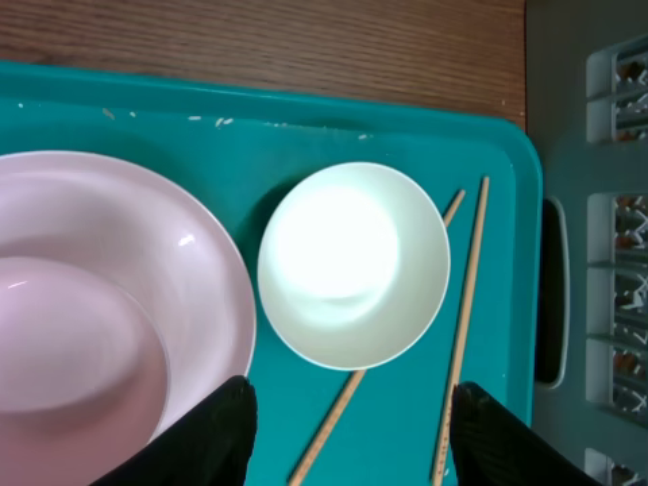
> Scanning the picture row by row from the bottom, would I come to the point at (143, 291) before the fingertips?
No
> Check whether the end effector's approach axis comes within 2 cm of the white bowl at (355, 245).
No
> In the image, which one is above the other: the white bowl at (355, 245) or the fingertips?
The white bowl at (355, 245)
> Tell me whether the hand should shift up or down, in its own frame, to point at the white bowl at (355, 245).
Down
